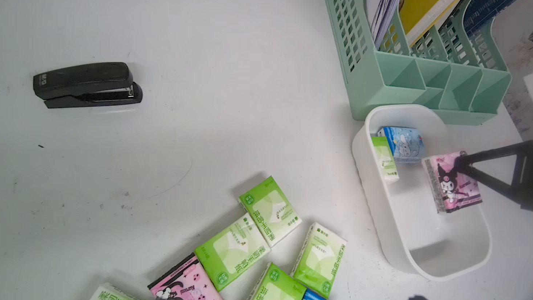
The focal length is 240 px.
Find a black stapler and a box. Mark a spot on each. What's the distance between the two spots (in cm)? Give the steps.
Black stapler: at (87, 85), depth ~ 29.2 cm
Box: at (319, 260), depth ~ 30.9 cm
Offset in the image plane ~ 34.6 cm
Depth offset = 30.9 - 29.2 = 1.7 cm
Distance = sqrt(offset in the image plane**2 + depth offset**2) = sqrt(34.6**2 + 1.7**2) = 34.6 cm
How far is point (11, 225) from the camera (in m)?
0.258
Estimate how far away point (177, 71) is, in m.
0.374
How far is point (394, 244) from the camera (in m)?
0.324
